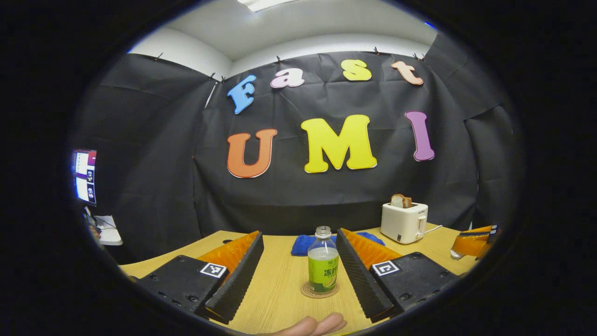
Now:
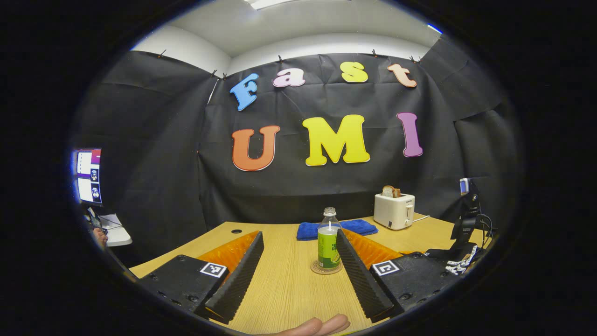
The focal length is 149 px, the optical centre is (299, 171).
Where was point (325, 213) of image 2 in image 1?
[318, 235]
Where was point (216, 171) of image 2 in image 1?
[211, 177]
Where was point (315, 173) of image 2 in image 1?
[316, 180]
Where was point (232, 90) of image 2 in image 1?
[229, 93]
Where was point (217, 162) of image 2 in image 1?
[212, 168]
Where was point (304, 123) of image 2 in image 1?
[303, 125]
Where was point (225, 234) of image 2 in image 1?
[218, 243]
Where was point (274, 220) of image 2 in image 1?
[271, 231]
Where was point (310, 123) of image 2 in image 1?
[309, 125]
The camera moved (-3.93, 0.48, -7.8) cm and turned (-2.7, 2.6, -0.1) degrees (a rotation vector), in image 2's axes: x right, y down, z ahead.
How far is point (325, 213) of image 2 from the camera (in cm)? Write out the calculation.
In image 1: (318, 235)
Lens distortion: too large to triangulate
Estimated depth ≈ 32.4 cm
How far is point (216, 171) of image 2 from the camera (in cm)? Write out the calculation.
In image 1: (211, 177)
Lens distortion: too large to triangulate
Estimated depth ≈ 82.0 cm
